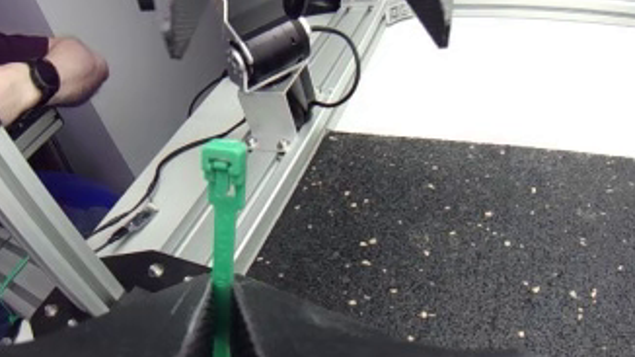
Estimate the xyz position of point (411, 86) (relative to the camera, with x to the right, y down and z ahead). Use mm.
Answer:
(126, -117, 564)

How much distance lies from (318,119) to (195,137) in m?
0.19

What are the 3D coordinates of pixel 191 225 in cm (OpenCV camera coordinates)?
(-11.8, 4.5, 40.7)

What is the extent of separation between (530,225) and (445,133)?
0.532 feet

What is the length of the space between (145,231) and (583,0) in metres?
0.74

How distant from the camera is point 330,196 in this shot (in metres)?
0.43

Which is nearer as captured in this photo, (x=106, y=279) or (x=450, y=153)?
(x=106, y=279)

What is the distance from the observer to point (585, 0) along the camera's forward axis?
58.9cm

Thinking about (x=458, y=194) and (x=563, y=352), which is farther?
(x=458, y=194)

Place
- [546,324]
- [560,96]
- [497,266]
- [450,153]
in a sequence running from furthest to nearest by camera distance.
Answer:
[560,96] → [450,153] → [497,266] → [546,324]

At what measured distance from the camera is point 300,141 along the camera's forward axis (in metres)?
0.46

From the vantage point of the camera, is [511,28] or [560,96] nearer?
[560,96]

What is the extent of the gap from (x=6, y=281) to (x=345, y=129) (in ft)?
1.41

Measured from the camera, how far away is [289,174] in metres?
0.45

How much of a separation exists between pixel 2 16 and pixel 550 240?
62.09 inches

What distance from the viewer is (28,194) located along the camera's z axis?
0.676 ft

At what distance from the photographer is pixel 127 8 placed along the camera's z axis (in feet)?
4.62

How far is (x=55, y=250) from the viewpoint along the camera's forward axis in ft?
0.74

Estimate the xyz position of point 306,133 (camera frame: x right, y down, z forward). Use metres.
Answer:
(-0.011, -0.048, 0.473)

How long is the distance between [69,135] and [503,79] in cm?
154.3

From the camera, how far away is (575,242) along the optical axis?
0.33m

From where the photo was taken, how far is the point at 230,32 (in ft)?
1.29

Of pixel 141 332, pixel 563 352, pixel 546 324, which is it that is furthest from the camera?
pixel 546 324
